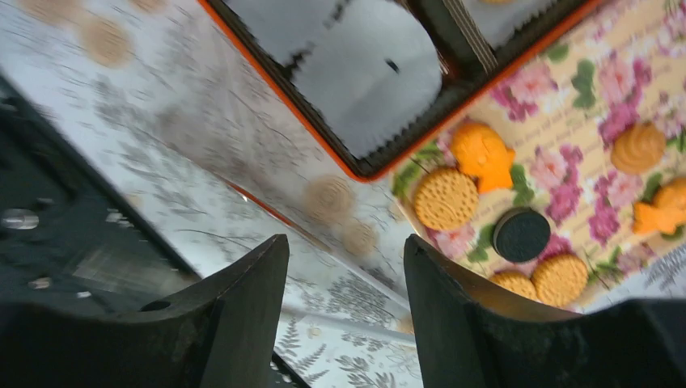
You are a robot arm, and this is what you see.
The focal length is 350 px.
> If the gripper and the black cookie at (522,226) were listed in the camera's left-to-right order, would the black cookie come last?
A: yes
B: no
A
> Would the test x < width / 2 evaluate to true for the black cookie?
A: yes
B: no
B
